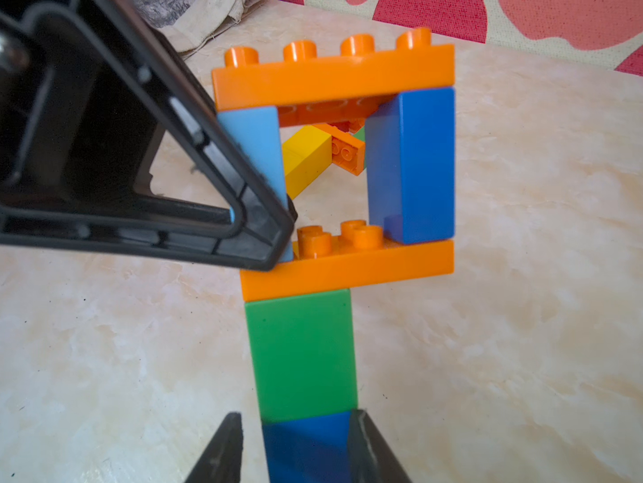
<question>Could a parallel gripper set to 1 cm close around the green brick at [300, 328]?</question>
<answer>No.</answer>
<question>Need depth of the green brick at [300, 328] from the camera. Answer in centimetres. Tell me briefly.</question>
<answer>Around 8.2 cm.</answer>
